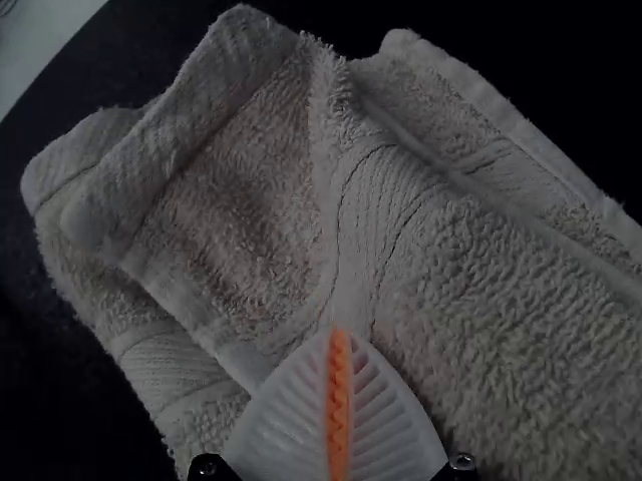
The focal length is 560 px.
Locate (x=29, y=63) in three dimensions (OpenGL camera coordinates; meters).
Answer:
(-0.256, 0.160, -0.381)

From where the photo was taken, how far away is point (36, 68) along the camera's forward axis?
36.4 centimetres

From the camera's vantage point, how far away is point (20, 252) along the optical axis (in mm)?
247

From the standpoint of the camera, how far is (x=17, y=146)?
31.0 centimetres

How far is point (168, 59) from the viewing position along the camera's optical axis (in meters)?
0.248

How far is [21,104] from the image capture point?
1.136 feet

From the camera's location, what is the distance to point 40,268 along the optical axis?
0.755ft

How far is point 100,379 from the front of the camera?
18.1 cm

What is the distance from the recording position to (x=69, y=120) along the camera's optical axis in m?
0.279

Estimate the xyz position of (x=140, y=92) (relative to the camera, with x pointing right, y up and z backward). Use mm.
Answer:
(-91, 77, -247)

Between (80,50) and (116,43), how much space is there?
54 mm

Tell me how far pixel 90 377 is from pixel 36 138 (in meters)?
0.187

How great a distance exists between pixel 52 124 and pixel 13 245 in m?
0.082

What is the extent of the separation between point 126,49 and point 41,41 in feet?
0.610
